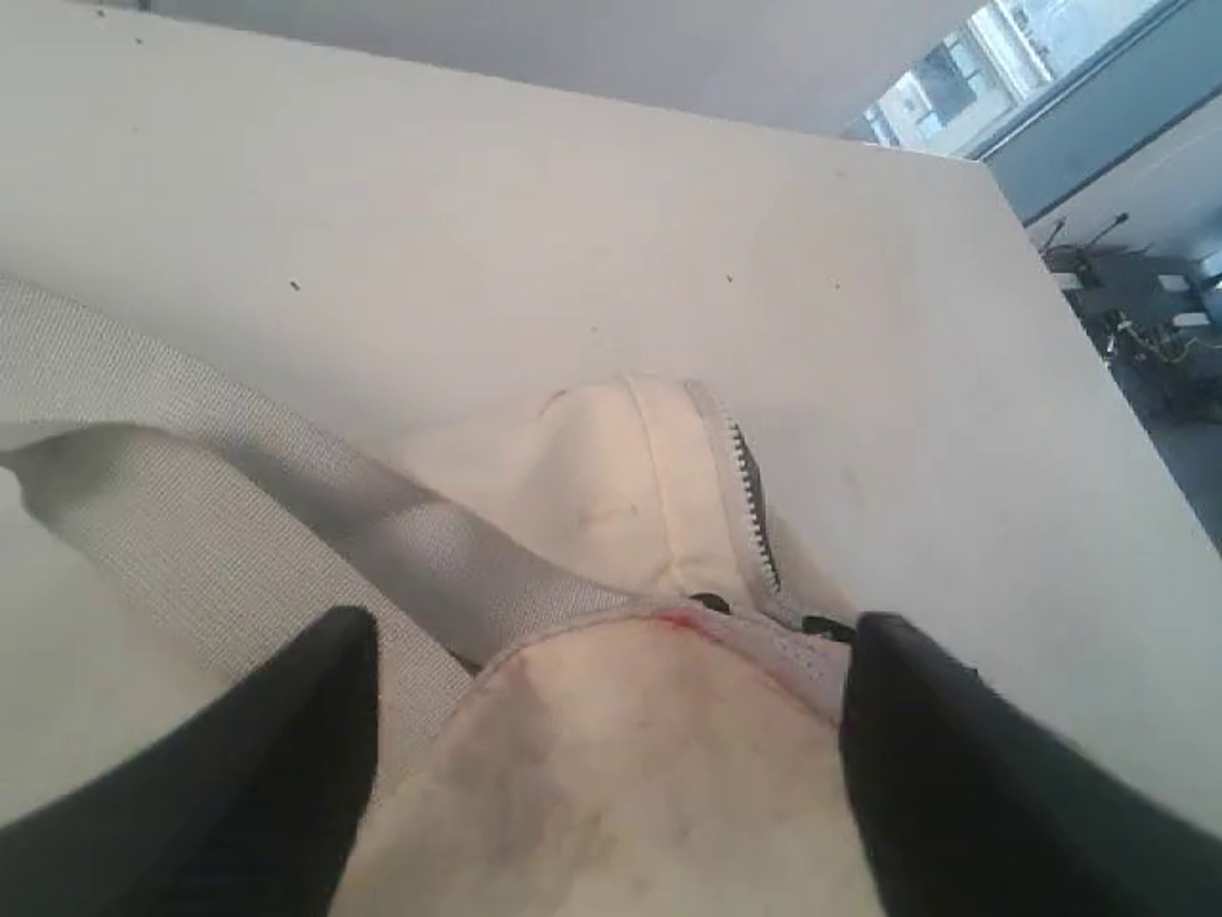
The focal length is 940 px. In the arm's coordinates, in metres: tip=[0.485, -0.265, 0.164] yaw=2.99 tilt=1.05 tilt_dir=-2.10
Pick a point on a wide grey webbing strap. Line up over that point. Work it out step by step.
Wide grey webbing strap: at (231, 516)
Where the gripper would land: (266, 845)
Offset right in the image ≈ -0.026 m
Offset up in the image ≈ 0.081 m
Image right, in the arm's axes = (cos(yaw), sin(yaw)) = (cos(2.99), sin(2.99)) = (-0.989, 0.151)
Image up, in the arm's axes = (-sin(yaw), cos(yaw)) = (-0.151, -0.989)
Move = offset right · image right + offset up · image up = -0.026 · (-0.989, 0.151) + 0.081 · (-0.151, -0.989) = (0.013, -0.084) m
New position = tip + move = (0.485, -0.265) + (0.013, -0.084) = (0.498, -0.349) m
Distance to move = √(0.013² + (-0.084)²) = 0.085 m
Lined up to begin with (within 0.02 m)? 0.085 ≥ 0.02, so no
